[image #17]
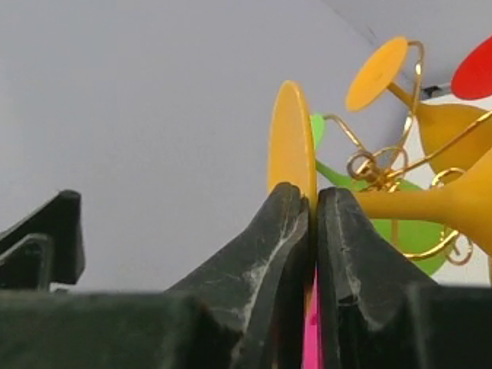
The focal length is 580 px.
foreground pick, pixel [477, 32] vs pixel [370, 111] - Pixel [477, 32]
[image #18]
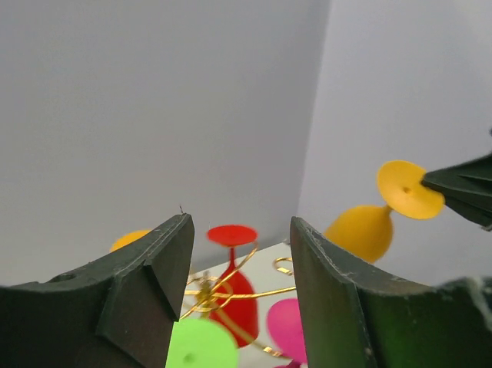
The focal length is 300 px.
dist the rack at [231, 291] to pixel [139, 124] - 42.9 centimetres
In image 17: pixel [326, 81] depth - 103.6 centimetres
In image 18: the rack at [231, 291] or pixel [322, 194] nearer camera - The rack at [231, 291]
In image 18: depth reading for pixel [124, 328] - 7.1 centimetres
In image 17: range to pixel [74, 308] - 3.5 centimetres
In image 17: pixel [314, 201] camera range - 12.5 centimetres
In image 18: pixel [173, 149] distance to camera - 73.8 centimetres
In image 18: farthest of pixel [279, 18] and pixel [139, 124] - Pixel [279, 18]
